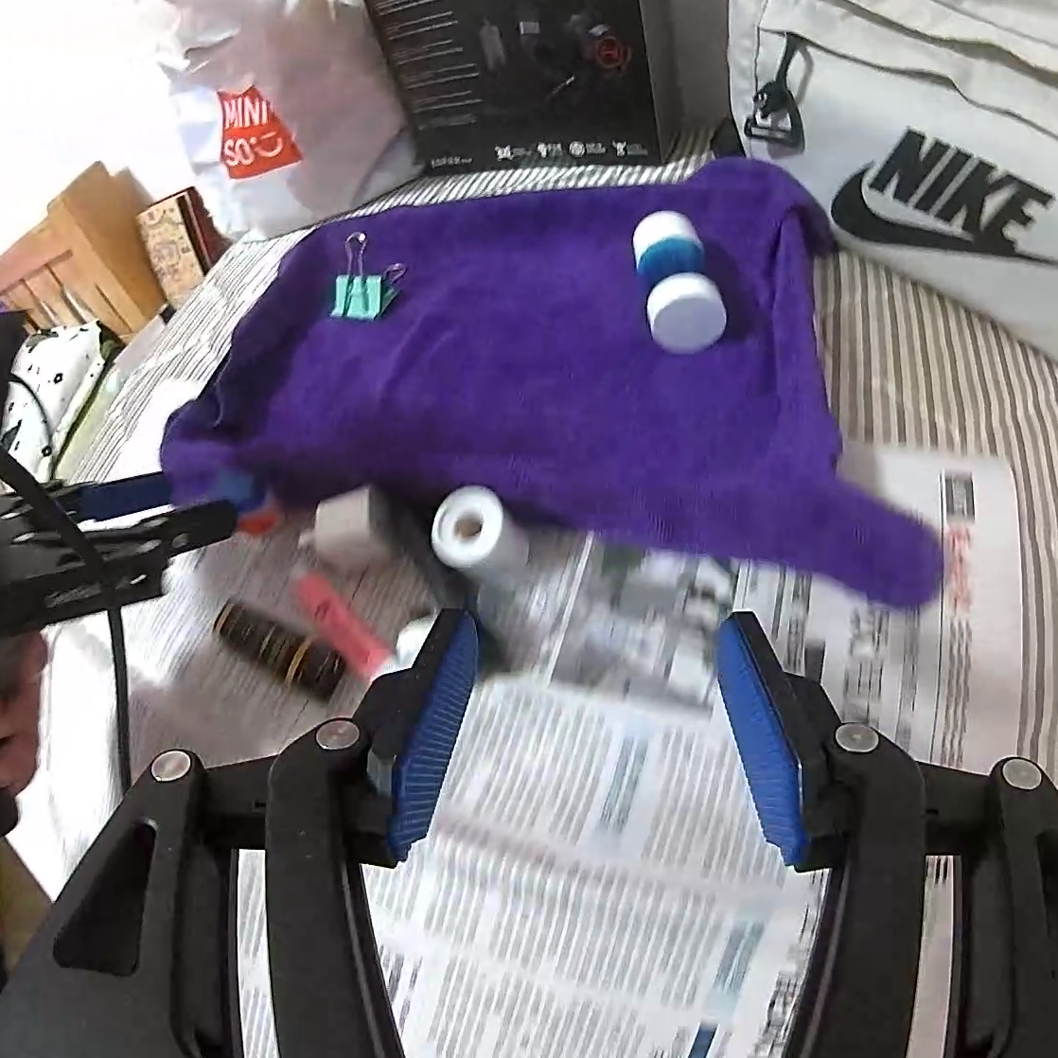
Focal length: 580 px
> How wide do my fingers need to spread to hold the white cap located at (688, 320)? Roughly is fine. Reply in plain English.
The true width of the white cap located at (688, 320) is 3cm.
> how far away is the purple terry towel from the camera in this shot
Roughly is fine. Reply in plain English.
The purple terry towel lies at roughly 29cm from the camera.
